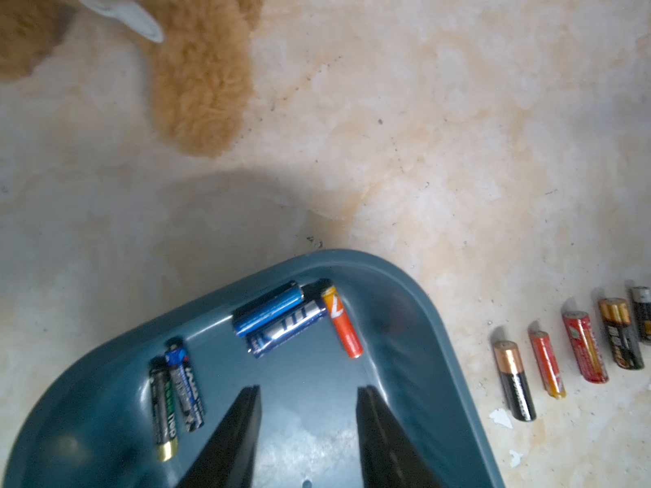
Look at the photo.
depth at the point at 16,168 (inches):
5.4
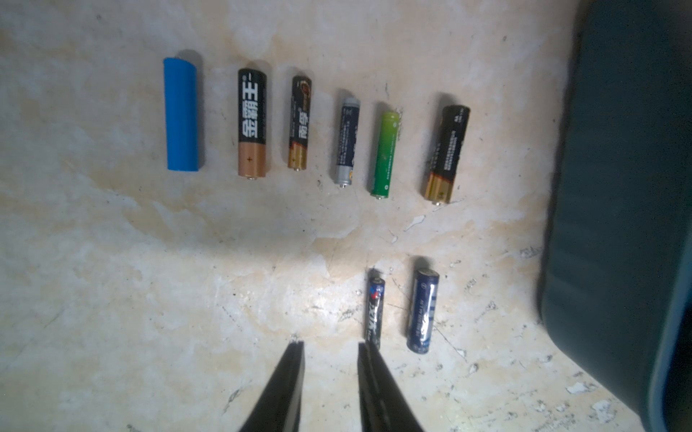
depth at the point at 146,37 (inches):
4.8
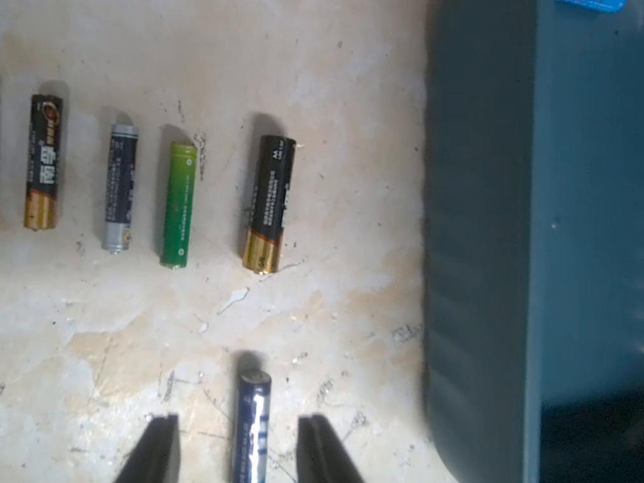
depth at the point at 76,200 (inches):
5.6
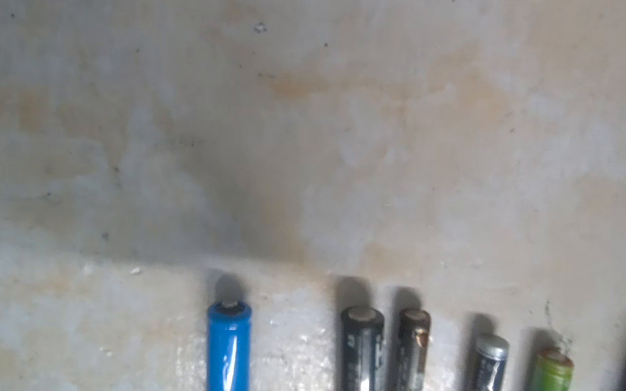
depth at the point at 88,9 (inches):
4.6
